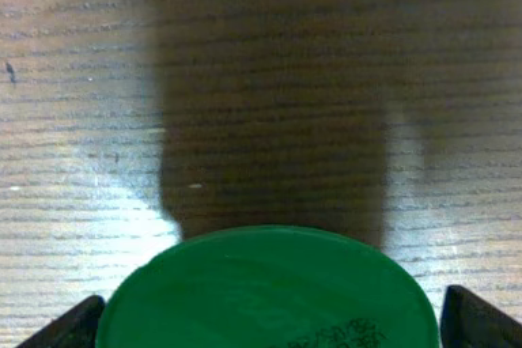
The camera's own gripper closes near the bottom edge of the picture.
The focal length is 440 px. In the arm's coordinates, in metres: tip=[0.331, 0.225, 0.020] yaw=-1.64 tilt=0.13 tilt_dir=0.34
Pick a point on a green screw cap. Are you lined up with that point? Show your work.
Green screw cap: at (269, 322)
Going straight down, the gripper lands at: (273, 259)
Offset right in the picture ~ 0.001 m
Offset up in the picture ~ 0.009 m (measured in the arm's xy plane; from this camera angle, the point appears below the landing spot)
Picture right, in the arm's axes = (cos(yaw), sin(yaw)) = (cos(-1.64), sin(-1.64)) = (-0.069, -0.998)
Picture up, in the arm's axes = (-sin(yaw), cos(yaw)) = (0.998, -0.069)
Move = offset right * picture right + offset up * picture up = 0.001 * (-0.069, -0.998) + 0.009 * (0.998, -0.069) = (0.009, -0.002) m
Goal = tip + move = (0.331, 0.225) + (0.009, -0.002) = (0.340, 0.223) m
Distance to move = sqrt(0.009**2 + (-0.002)**2) = 0.009 m
Lined up (within 0.02 m)? 0.009 < 0.02, so yes
